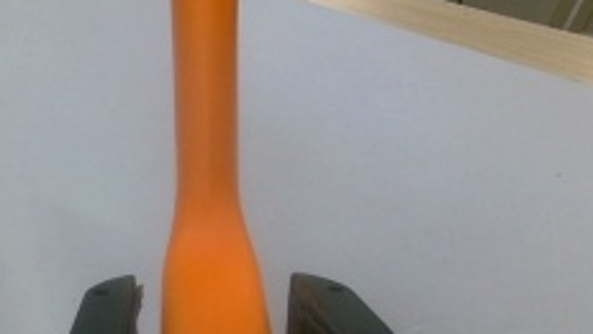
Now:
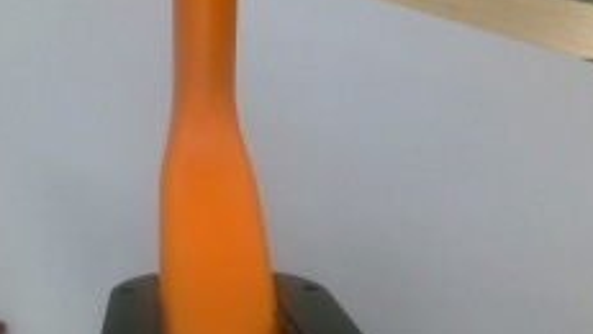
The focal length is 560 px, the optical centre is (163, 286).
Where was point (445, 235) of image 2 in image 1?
[391, 208]
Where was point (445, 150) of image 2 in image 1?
[401, 140]
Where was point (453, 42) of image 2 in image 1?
[420, 53]
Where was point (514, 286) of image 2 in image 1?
[449, 252]
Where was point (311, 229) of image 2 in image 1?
[270, 199]
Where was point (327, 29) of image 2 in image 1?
[306, 39]
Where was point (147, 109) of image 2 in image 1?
[135, 97]
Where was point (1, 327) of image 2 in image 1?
out of view
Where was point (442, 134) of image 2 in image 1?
[400, 128]
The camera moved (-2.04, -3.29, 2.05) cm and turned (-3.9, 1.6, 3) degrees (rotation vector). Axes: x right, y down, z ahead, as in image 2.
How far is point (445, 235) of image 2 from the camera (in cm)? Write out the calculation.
Match in image 1: (391, 208)
Lens distortion: small
Without the rotation = (391, 208) rotated by (3.9, -1.6, -3) degrees = (370, 158)
Parallax in y = 158 - 235 = -77 px
Pixels from centre = 158 - 286 = -128 px
Depth = (focal length * move down - pixels from centre * move ahead) / parallax = (560 * (-3.29) - (-128) * 2.05) / (-77) = (-1842.4 - (-262.4)) / (-77) = -1580 / (-77) = 20.5 cm
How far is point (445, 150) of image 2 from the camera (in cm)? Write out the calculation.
Match in image 1: (401, 140)
Lens distortion: small
Without the rotation = (401, 140) rotated by (3.9, -1.6, -3) degrees = (379, 88)
Parallax in x = 379 - 445 = -66 px
Pixels from centre = 379 - 163 = 216 px
Depth = (focal length * move right - pixels from centre * move ahead) / parallax = (560 * (-2.04) - 216 * 2.05) / (-66) = (-1142.4 - 442.8) / (-66) = -1585.2 / (-66) = 24.0 cm
